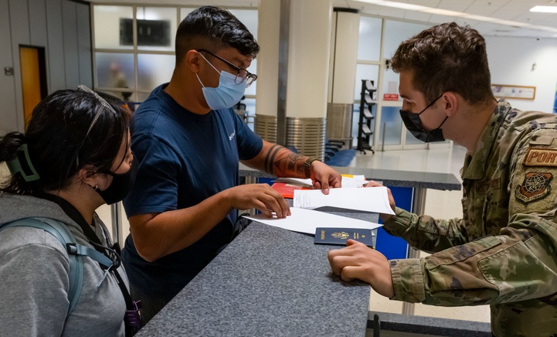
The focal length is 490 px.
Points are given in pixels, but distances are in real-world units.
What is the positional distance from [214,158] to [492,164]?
806mm

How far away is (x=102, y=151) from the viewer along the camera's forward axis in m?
1.07

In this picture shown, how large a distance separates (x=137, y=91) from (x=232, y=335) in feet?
40.5

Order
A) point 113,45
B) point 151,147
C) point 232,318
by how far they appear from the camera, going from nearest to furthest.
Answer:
point 232,318
point 151,147
point 113,45

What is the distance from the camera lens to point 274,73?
6067mm

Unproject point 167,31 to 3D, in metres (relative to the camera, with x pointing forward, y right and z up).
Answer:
(12.01, -2.69, 3.31)

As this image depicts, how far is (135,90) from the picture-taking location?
1232 centimetres

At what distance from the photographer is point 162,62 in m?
12.1

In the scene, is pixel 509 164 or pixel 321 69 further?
pixel 321 69

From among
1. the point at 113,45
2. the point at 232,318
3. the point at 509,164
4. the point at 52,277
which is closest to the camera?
the point at 232,318

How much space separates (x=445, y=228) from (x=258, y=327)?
2.68 feet

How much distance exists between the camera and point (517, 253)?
2.82 ft

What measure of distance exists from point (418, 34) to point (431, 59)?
0.15 m

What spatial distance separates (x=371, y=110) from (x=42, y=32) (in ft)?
25.4

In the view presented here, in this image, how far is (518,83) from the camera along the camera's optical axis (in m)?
15.2

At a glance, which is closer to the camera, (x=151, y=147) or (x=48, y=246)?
(x=48, y=246)

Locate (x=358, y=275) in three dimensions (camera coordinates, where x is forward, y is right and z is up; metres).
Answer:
(0.87, 0.14, -0.19)

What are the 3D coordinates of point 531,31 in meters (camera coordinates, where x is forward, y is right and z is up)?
(13.59, 6.95, 3.76)

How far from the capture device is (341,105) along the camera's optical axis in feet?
36.9

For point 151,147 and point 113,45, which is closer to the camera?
point 151,147

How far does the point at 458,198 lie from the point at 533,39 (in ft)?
33.3

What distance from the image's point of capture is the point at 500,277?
85 centimetres

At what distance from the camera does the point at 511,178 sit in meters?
1.03
